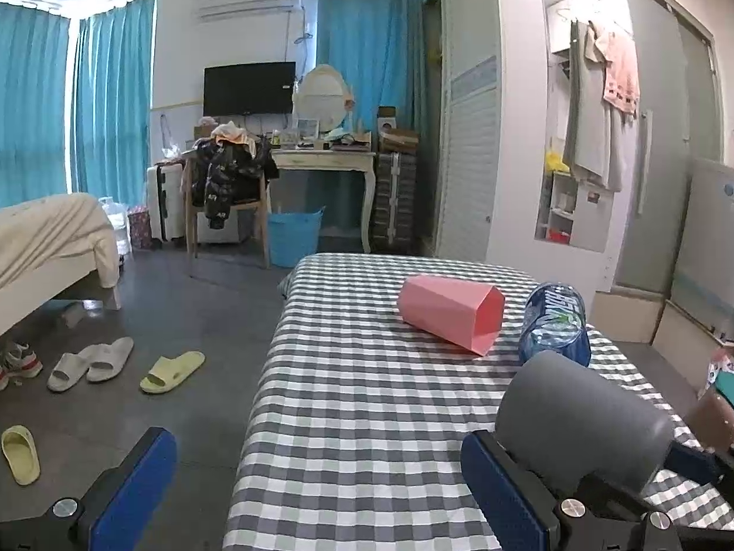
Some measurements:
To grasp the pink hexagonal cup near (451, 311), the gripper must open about 58 millimetres.
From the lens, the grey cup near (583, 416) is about 147 millimetres away.
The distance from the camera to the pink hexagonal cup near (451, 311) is 309 millimetres.
